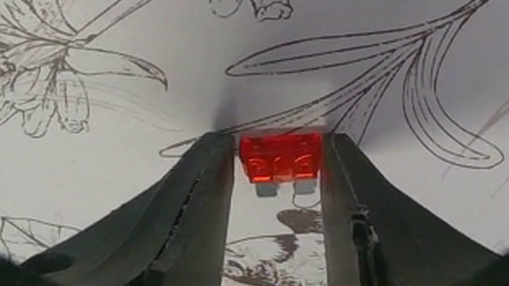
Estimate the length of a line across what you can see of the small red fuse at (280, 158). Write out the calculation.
Real size ~ 1.2 cm
Opposite edges: (280, 134), (280, 182)
Apparent size = 182 - 134 = 48 px
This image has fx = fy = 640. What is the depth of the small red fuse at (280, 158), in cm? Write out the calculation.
Depth = focal length * real size / apparent size = 640 * 1.2 / 48 = 16.0 cm
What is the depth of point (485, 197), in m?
0.16
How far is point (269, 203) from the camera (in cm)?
16.4
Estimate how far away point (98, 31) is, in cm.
13.3
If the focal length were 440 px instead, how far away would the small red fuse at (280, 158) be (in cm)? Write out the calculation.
Depth = focal length * real size / apparent size = 440 * 1.2 / 48 = 11.0 cm
